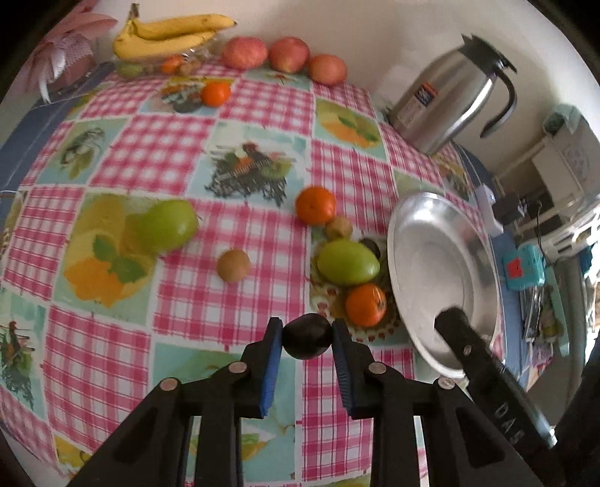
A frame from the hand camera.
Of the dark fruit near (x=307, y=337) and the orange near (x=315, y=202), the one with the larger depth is the orange.
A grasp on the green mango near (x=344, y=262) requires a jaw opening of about 5.2 cm.
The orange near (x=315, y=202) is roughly 3.6 cm across.
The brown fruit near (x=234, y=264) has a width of 2.6 cm.
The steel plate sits 26.6 cm from the camera.
